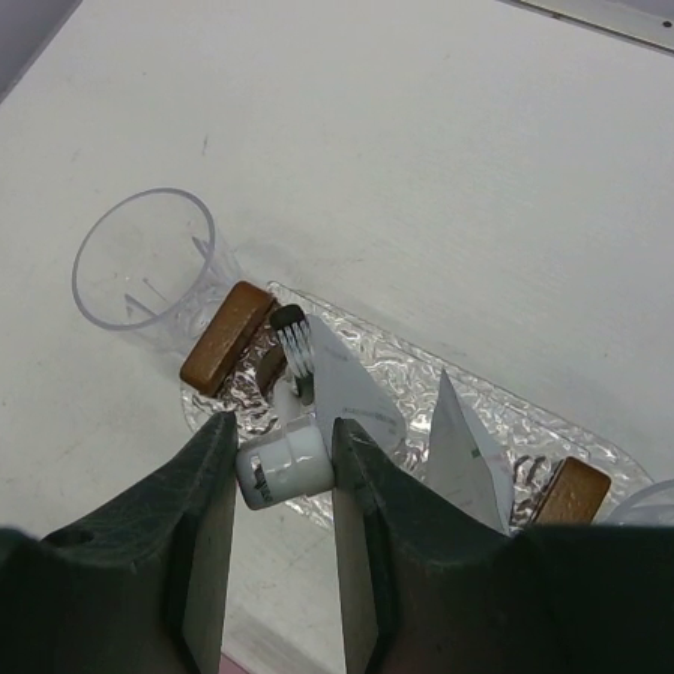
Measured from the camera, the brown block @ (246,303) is 29.1 centimetres away.
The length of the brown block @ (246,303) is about 5.8 centimetres.
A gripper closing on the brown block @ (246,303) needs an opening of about 2.0 centimetres.
